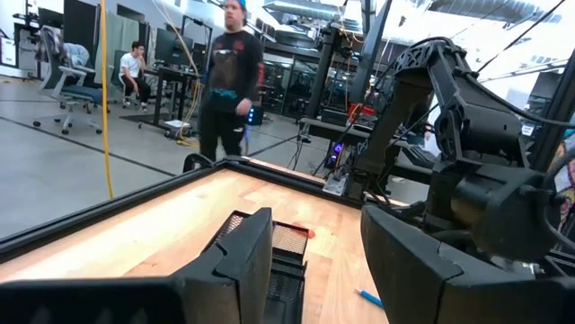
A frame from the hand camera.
Question: Question for the scene: gripper goes 10 cm ahead in its facing direction — is the organizer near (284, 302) still beyond it? True or false?
Answer: True

Question: Please report the distance between the fingertips and the blue pen. I need it in cm.
Answer: 35.5

Question: As seen by the hand camera, should the hand move up or down to line up on the organizer?
Answer: down

